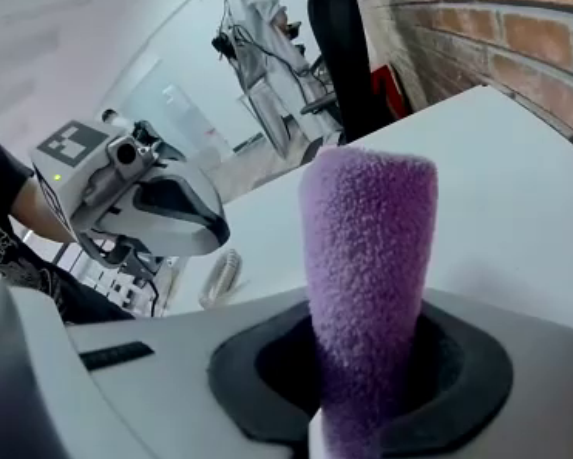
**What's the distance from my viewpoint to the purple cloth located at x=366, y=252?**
5.9 cm

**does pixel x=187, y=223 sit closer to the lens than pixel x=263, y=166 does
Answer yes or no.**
Yes

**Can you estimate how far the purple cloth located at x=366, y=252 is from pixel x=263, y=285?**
25.4 cm

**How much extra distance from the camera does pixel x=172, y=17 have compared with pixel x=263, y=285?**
222.0 cm

